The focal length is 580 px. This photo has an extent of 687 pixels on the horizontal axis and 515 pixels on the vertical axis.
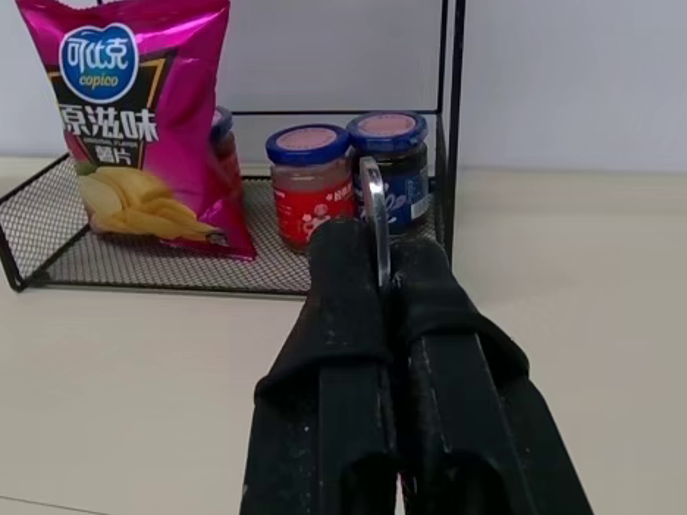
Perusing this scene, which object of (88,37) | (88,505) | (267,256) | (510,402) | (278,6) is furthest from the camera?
(278,6)

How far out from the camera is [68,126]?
1.188ft

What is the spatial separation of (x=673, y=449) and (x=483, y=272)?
0.520 feet

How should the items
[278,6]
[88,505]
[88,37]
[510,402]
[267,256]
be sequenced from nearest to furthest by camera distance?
[510,402] < [88,505] < [88,37] < [267,256] < [278,6]

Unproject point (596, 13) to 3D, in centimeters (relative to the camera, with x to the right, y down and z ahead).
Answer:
(20.9, -20.1, 47.4)

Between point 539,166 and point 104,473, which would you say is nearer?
point 104,473

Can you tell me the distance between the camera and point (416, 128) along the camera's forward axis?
40.9cm

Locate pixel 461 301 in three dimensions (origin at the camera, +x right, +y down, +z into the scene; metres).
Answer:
(0.015, 0.006, 0.076)

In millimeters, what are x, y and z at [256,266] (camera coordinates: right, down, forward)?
(-63, 6, 415)

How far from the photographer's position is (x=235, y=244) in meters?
0.415

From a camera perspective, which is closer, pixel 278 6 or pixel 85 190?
pixel 85 190

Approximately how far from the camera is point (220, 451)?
27.5 cm

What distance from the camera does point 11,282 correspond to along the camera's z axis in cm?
38.9

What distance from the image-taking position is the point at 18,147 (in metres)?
0.634

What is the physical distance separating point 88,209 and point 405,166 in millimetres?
231

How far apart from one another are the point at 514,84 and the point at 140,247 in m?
0.350

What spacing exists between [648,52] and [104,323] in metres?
0.475

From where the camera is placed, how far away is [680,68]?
0.486 m

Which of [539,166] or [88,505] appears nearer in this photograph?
[88,505]

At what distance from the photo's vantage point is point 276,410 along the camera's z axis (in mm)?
66

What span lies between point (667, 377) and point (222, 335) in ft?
0.795

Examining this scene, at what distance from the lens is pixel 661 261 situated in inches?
15.75

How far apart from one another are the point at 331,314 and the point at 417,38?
48.1cm
